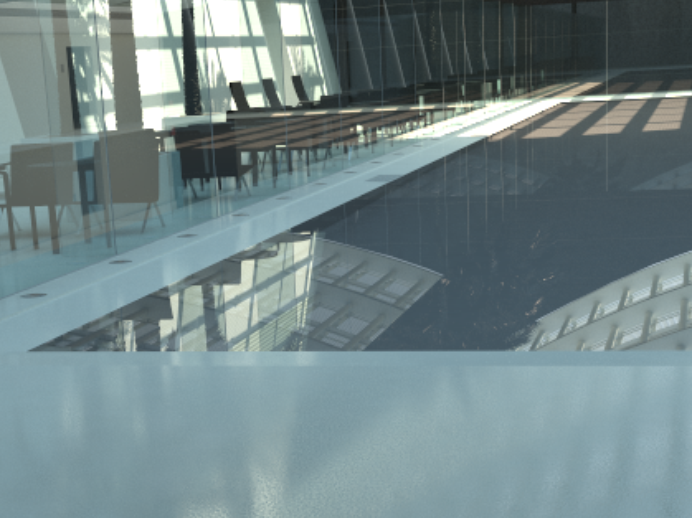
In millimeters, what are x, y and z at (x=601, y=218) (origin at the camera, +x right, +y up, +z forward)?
(2386, 351, 13799)

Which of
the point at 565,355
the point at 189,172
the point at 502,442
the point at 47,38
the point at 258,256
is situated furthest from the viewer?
the point at 189,172

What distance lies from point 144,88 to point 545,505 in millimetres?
9071

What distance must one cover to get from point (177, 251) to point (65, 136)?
1.66m

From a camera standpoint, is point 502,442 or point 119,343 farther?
point 119,343

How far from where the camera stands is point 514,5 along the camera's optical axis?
39.8 m

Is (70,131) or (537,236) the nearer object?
(70,131)

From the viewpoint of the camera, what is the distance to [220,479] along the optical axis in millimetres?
5530

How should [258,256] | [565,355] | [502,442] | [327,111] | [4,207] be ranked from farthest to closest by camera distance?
[327,111]
[258,256]
[4,207]
[565,355]
[502,442]

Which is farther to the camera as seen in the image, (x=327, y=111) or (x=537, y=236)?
(x=327, y=111)

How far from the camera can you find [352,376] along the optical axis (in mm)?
7260

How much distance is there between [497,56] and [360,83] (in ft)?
50.1

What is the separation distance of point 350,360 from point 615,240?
5003mm

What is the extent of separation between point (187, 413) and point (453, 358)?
1708 mm

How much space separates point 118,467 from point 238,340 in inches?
114

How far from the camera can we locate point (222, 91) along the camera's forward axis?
15575 mm

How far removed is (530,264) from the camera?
11.1m

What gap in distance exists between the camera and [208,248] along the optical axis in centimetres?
1302

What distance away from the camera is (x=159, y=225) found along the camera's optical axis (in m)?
13.6

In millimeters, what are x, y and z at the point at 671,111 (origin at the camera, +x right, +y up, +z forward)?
(7194, 3188, 33174)

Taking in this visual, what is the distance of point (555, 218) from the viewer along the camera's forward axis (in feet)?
45.9

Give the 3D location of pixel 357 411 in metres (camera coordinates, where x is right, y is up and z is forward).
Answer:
(0.05, -0.70, 6.52)

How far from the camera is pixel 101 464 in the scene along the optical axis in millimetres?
5827
